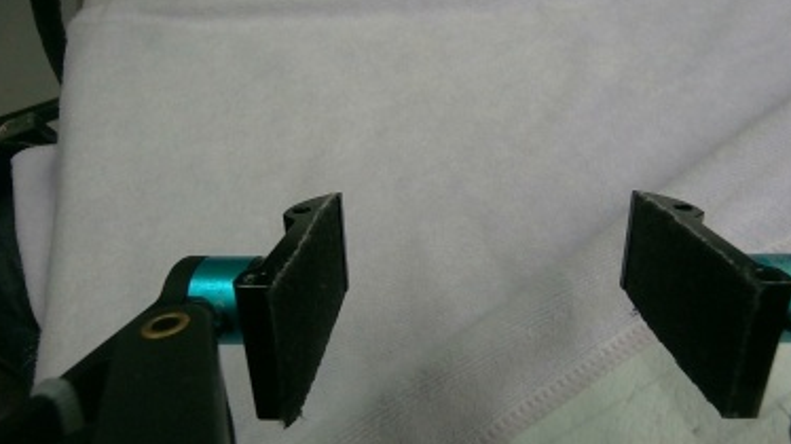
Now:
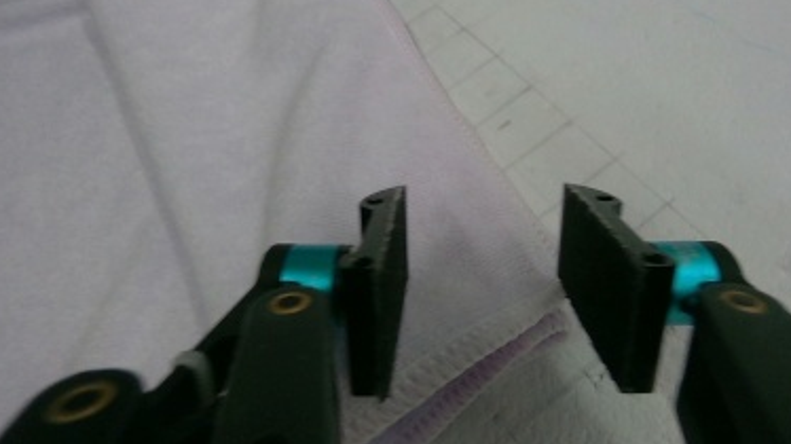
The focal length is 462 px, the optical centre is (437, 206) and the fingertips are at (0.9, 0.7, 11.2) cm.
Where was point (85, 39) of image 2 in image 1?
[270, 37]
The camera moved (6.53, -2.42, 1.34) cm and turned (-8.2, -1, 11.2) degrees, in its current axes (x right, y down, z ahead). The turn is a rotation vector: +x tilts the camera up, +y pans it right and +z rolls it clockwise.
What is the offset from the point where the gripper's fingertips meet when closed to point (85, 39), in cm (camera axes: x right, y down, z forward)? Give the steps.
Match in image 1: (270, 37)
Lens distortion: small
With the camera's turn undone = (270, 37) rotated by (8.2, 1, -11.2) degrees = (231, -3)
Shift in x = 231 − 85 = 146 px
Pixels from centre = 231 − 437 = -206 px
Depth = (focal length × move right − pixels from centre × move ahead) ÷ shift = (462 × 6.53 − (-206) × 1.34) ÷ 146 = (3016.86 − (-276.04)) ÷ 146 = 3292.9 ÷ 146 = 22.6 cm
Right of the camera ≈ -17.4 cm
Down from the camera ≈ -8.3 cm
Offset = (right, down, depth) − fingertips = (-17.4, -8.3, 22.6) − (0.9, 0.7, 11.2) = (-18.3, -9.0, 11.4) cm
Between the fingers? no
